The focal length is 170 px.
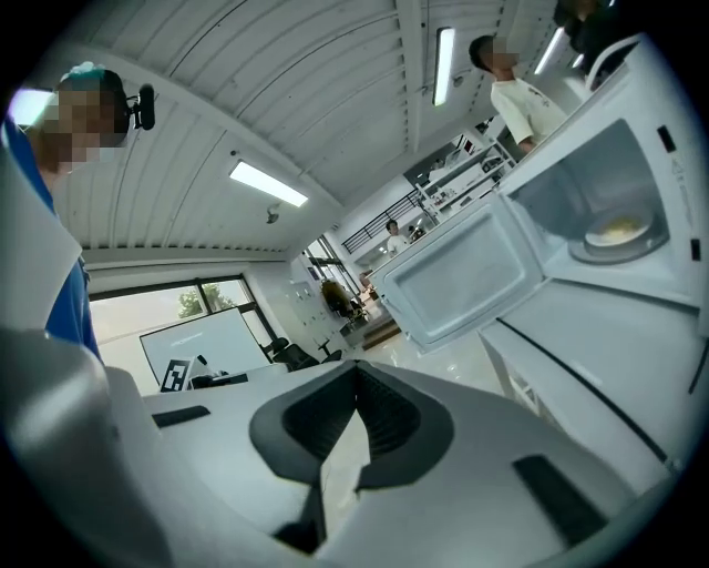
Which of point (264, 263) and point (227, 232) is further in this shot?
point (264, 263)

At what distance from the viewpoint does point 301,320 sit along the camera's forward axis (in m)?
2.61

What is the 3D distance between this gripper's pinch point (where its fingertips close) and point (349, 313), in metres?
3.89

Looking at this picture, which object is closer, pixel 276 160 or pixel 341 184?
pixel 276 160

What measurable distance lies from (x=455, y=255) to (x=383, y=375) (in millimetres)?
328

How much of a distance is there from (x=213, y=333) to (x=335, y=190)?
113.72 inches

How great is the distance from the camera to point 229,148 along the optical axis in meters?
1.12

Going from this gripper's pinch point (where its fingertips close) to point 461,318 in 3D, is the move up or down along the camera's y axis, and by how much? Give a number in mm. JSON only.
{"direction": "down", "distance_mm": 34}

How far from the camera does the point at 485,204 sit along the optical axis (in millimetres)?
277

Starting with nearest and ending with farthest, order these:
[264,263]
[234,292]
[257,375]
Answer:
[257,375]
[234,292]
[264,263]

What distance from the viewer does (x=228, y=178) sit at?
1.41m

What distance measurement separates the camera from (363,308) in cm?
411.0

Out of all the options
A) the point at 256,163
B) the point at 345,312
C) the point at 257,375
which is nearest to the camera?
the point at 257,375

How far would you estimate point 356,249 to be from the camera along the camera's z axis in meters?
4.15

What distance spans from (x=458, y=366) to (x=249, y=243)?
11.421 feet

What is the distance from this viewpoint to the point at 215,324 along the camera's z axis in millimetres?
1477

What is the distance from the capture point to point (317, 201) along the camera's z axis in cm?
284.0

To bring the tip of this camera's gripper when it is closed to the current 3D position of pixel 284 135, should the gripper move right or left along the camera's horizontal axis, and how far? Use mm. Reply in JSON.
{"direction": "left", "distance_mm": 759}

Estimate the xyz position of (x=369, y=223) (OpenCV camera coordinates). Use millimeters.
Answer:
(348, -1388, 3995)

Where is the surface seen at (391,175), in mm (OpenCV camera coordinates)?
(708, -2031, 2922)

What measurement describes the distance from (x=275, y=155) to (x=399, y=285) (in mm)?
1959

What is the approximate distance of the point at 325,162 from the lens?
2.11 m

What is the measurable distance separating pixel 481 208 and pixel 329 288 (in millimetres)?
3698

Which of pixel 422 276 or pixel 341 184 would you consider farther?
pixel 341 184

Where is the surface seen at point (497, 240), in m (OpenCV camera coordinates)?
(0.300, -0.083, 0.284)

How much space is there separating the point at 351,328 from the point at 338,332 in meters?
0.38

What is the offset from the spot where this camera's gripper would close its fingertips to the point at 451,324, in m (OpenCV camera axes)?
(0.223, 0.048, 0.233)
